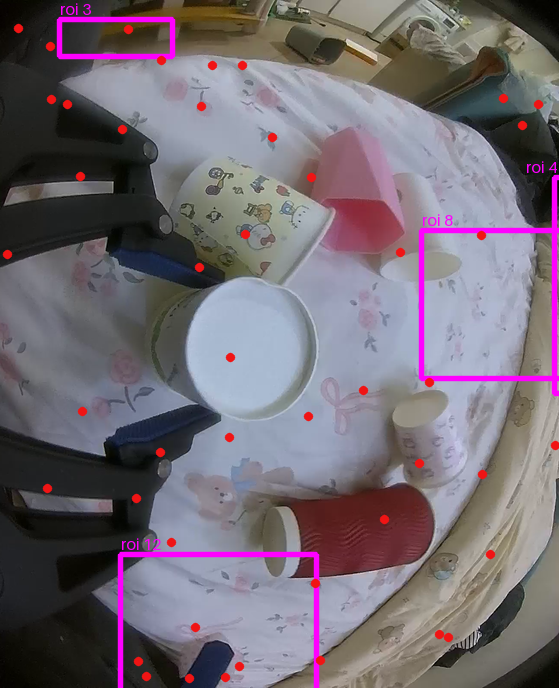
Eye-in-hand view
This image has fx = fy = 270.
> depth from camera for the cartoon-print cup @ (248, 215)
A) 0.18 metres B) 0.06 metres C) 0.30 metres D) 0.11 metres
D) 0.11 metres
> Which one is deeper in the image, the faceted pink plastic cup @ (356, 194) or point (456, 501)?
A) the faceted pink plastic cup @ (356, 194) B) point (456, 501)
B) point (456, 501)
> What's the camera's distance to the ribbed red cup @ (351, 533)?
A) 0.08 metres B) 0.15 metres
B) 0.15 metres
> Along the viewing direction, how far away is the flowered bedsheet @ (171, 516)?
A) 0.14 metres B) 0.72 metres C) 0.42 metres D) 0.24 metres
A) 0.14 metres
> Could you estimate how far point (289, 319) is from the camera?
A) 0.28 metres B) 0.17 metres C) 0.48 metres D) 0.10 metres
D) 0.10 metres
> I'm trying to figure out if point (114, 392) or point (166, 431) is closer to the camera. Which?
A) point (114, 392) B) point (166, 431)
B) point (166, 431)
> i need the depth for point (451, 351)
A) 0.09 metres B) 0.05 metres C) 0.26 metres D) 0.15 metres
C) 0.26 metres
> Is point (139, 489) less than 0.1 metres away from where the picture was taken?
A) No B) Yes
B) Yes
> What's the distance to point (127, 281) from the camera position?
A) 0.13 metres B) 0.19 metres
A) 0.13 metres
